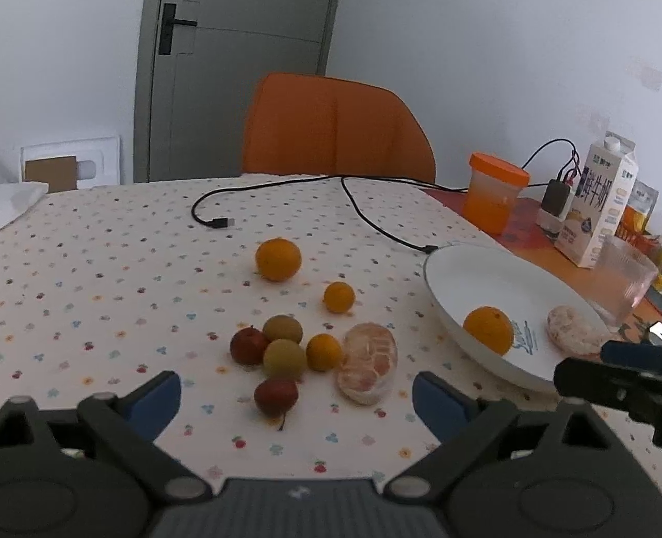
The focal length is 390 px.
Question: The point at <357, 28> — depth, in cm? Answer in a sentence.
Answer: In this image, the depth of the point at <357, 28> is roughly 145.5 centimetres.

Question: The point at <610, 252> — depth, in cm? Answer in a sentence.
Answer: In this image, the depth of the point at <610, 252> is roughly 36.6 centimetres.

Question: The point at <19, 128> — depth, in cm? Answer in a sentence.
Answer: In this image, the depth of the point at <19, 128> is roughly 112.3 centimetres.

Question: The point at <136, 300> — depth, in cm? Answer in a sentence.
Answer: In this image, the depth of the point at <136, 300> is roughly 27.0 centimetres.

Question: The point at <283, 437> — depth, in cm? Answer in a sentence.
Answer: In this image, the depth of the point at <283, 437> is roughly 19.9 centimetres.

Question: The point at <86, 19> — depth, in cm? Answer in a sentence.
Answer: In this image, the depth of the point at <86, 19> is roughly 105.6 centimetres.

